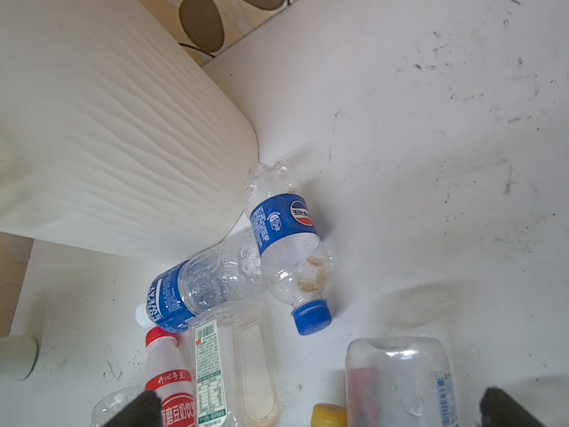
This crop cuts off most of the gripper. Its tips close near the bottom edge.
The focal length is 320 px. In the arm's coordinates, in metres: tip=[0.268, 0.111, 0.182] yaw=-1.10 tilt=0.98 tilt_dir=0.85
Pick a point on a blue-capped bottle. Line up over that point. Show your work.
Blue-capped bottle: pixel (293, 252)
Where the gripper would land: (417, 396)
Offset right in the image ~ -0.092 m
Offset up in the image ~ 0.101 m
Image right, in the arm's axes = (cos(yaw), sin(yaw)) = (cos(-1.10), sin(-1.10)) = (0.454, -0.891)
Image up, in the arm's axes = (-sin(yaw), cos(yaw)) = (0.891, 0.454)
Move = offset right * image right + offset up * image up = -0.092 * (0.454, -0.891) + 0.101 * (0.891, 0.454) = (0.048, 0.128) m
Target = tip + move = (0.268, 0.111) + (0.048, 0.128) = (0.316, 0.239) m
Distance to move = sqrt(0.048**2 + 0.128**2) = 0.137 m
Lined up to begin with (within 0.02 m)? 0.137 >= 0.02, so no
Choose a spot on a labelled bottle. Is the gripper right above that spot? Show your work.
Labelled bottle: pixel (216, 278)
Where the gripper would land: (417, 396)
Offset right in the image ~ -0.171 m
Offset up in the image ~ 0.088 m
Image right, in the arm's axes = (cos(yaw), sin(yaw)) = (cos(-1.10), sin(-1.10)) = (0.454, -0.891)
Image up, in the arm's axes = (-sin(yaw), cos(yaw)) = (0.891, 0.454)
Move = offset right * image right + offset up * image up = -0.171 * (0.454, -0.891) + 0.088 * (0.891, 0.454) = (0.001, 0.192) m
Target = tip + move = (0.268, 0.111) + (0.001, 0.192) = (0.269, 0.303) m
Distance to move = sqrt(0.001**2 + 0.192**2) = 0.192 m
Lined up (within 0.02 m)? 0.192 >= 0.02, so no
